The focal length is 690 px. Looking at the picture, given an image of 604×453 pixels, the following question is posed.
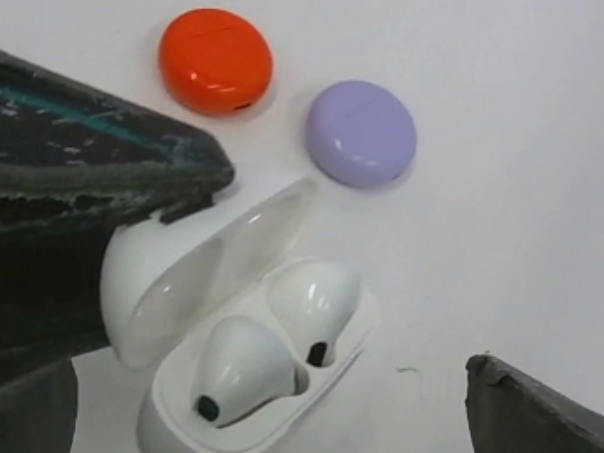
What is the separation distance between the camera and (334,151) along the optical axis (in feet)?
0.94

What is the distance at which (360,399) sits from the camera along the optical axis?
252mm

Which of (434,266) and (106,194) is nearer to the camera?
(106,194)

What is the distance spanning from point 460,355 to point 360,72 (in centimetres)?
14.4

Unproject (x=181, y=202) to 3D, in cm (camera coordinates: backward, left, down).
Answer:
(-9.7, 1.7, -0.3)

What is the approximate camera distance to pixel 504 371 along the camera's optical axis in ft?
0.42

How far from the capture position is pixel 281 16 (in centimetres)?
33.9

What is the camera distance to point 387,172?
29.2cm

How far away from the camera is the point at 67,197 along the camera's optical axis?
0.287 feet

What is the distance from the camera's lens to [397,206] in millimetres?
303

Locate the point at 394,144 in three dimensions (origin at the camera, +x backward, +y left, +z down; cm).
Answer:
(-29.4, -3.8, -3.4)

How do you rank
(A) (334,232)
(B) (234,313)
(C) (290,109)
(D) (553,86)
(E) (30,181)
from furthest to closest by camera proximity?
(D) (553,86) → (C) (290,109) → (A) (334,232) → (B) (234,313) → (E) (30,181)

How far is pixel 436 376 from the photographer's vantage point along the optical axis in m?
0.27

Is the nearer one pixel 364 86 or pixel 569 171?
pixel 364 86

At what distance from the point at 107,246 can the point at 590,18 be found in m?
0.39

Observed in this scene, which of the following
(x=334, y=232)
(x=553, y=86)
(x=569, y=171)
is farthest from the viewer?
(x=553, y=86)

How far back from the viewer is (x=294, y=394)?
10.3 cm

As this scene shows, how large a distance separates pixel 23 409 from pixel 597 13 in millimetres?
406

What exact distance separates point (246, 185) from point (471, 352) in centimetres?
19.7

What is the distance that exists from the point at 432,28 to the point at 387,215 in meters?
0.12

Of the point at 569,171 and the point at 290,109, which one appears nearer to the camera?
the point at 290,109

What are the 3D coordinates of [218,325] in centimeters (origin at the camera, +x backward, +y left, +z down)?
(-10.0, 1.2, 1.5)

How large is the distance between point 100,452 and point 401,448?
107mm
